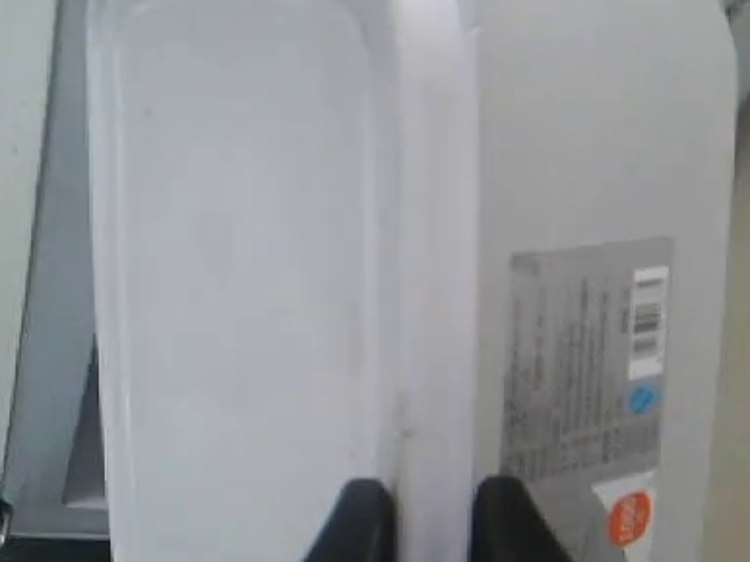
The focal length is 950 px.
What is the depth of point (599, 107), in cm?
13.6
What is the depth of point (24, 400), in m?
0.449
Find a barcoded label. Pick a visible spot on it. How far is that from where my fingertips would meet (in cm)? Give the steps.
Where the fingertips would meet: pixel (428, 547), depth ≈ 12.0 cm
Barcoded label: pixel (650, 295), depth ≈ 14.6 cm
Forward = object depth − fingertip depth = 14.6 − 12.0 = 2.6 cm
Right of the fingertips ≈ 3.4 cm
Down from the fingertips ≈ -3.2 cm
Distance = √(forward² + right² + down²) = √(2.6² + 3.4² + (-3.2)²) = 5.3 cm
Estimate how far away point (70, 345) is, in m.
0.418
